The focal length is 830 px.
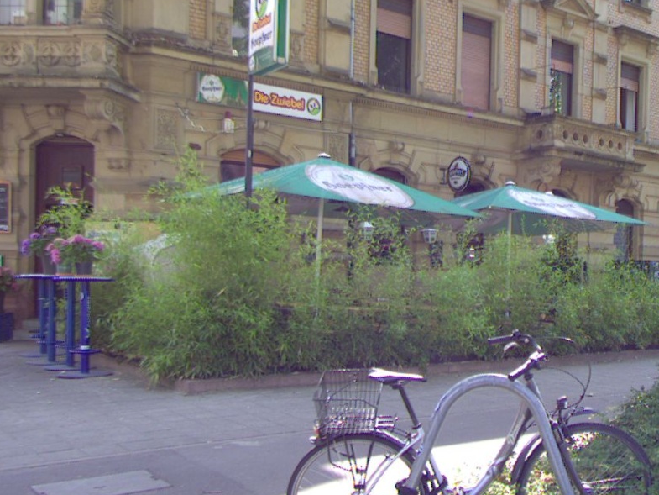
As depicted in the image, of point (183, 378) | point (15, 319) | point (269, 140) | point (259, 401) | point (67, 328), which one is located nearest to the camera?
point (259, 401)

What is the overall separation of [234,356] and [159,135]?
6584mm

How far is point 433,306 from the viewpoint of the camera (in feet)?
37.8

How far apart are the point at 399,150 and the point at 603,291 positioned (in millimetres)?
6477

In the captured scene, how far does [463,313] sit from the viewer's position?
11.3 metres

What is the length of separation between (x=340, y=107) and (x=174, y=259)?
762 cm

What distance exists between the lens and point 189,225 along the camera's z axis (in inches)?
407

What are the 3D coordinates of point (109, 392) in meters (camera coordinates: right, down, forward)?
(-2.32, 1.51, 9.29)

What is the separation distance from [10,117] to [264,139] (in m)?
4.44

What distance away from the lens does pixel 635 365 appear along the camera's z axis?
12.4 metres

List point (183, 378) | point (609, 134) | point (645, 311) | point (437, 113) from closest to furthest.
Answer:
point (183, 378) < point (645, 311) < point (437, 113) < point (609, 134)

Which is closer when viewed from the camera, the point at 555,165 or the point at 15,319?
the point at 15,319

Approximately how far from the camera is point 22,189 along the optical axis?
627 inches

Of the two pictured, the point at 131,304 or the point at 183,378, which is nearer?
the point at 183,378

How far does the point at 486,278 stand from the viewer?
1170cm

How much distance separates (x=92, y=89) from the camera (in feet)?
47.3

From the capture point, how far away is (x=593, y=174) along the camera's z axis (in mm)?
21992

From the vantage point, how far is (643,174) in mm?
23381

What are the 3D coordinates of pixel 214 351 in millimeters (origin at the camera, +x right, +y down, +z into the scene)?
(-1279, 1147, 9728)

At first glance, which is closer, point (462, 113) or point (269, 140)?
point (269, 140)

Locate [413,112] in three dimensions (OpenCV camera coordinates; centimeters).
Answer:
(191, -291, 1871)

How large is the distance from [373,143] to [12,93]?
6.97 m

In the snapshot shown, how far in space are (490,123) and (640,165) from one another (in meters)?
4.52
